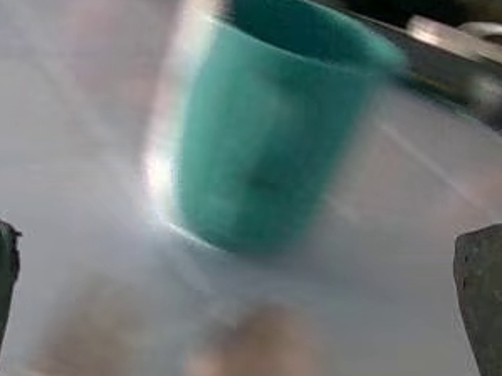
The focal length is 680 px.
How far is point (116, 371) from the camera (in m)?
0.214
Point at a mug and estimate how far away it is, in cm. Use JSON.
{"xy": [274, 76], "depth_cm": 22.4}
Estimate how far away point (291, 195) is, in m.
0.247
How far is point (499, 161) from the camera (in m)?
0.468
